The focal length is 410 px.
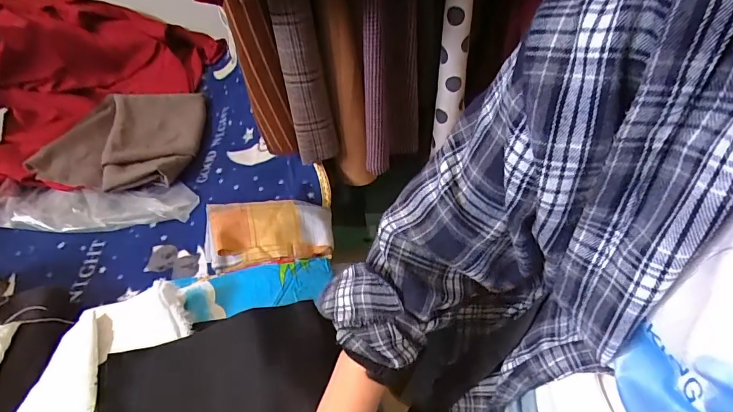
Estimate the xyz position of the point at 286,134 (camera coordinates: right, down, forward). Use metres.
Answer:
(-0.126, -0.113, 0.655)

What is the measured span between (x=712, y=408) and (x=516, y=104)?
0.184 meters

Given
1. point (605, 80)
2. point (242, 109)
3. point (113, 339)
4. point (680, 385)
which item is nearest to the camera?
point (605, 80)

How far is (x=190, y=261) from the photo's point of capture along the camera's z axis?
629 millimetres

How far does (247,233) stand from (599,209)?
478 millimetres

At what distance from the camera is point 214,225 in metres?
0.591

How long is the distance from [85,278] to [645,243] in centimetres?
69.4

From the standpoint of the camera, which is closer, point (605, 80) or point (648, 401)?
point (605, 80)

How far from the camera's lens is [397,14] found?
1.911 ft

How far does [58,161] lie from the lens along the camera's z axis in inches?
29.95

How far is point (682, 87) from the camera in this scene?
0.573 feet

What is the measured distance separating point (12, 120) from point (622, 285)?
3.183ft

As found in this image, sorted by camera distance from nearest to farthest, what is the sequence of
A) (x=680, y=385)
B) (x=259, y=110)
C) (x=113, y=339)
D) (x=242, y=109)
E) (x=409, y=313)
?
(x=680, y=385) < (x=409, y=313) < (x=113, y=339) < (x=259, y=110) < (x=242, y=109)

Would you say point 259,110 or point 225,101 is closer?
point 259,110

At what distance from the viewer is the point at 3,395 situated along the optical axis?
0.455 m

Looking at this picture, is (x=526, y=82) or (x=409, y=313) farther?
(x=409, y=313)

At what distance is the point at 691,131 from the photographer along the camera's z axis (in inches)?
7.41

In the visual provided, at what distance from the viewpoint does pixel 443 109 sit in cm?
70.3

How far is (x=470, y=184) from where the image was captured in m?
0.299

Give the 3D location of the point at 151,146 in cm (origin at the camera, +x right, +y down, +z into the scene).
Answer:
(-41.2, -11.4, 79.5)

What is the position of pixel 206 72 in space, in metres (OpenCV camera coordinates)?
(-0.388, -0.324, 1.007)

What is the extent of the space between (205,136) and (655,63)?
0.835 meters

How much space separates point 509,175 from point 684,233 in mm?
96
